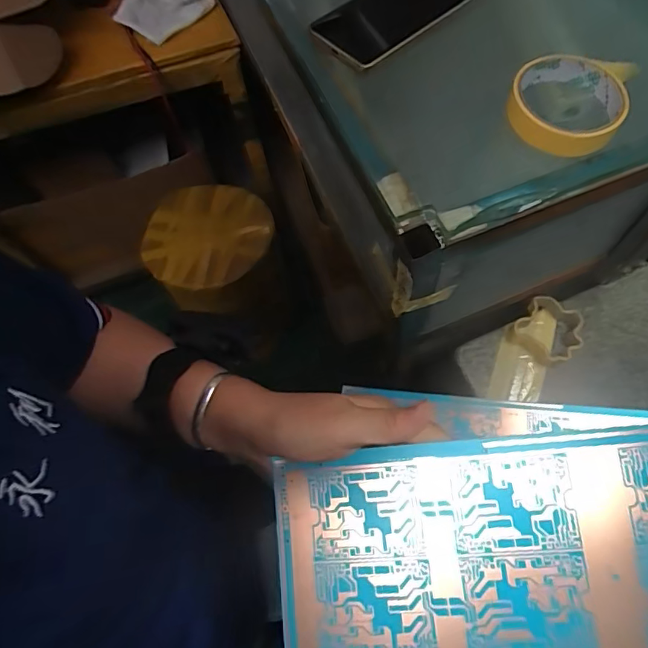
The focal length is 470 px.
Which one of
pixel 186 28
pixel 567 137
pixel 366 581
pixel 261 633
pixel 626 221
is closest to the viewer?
pixel 366 581

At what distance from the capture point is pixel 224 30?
2.297 feet

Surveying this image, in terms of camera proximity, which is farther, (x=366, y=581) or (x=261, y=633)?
(x=261, y=633)

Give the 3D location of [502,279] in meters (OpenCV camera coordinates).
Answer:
(0.173, -0.043, 0.432)

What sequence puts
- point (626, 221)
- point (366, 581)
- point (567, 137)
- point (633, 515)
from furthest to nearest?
point (626, 221) > point (567, 137) > point (366, 581) > point (633, 515)

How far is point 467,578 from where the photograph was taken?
0.264 metres

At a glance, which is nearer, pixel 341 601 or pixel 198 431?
pixel 341 601

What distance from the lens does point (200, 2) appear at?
2.350 ft

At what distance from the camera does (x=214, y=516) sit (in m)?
0.435

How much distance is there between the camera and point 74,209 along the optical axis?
0.931 metres

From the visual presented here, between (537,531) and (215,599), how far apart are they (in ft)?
0.936

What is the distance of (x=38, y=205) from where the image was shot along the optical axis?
0.909 m

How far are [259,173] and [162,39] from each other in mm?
305

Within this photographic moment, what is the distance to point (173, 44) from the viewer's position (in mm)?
694

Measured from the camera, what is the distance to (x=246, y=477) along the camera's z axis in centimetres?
49.6

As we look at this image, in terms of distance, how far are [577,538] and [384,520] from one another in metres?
0.107

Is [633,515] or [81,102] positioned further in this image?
[81,102]

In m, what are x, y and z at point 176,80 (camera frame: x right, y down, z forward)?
(-0.219, -0.368, 0.713)

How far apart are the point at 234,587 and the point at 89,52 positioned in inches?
27.74

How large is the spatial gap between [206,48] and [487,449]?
69.8 centimetres

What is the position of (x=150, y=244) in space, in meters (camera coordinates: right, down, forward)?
(-0.293, -0.139, 0.832)

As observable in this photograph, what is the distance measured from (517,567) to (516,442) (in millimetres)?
68

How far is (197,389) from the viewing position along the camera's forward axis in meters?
0.329
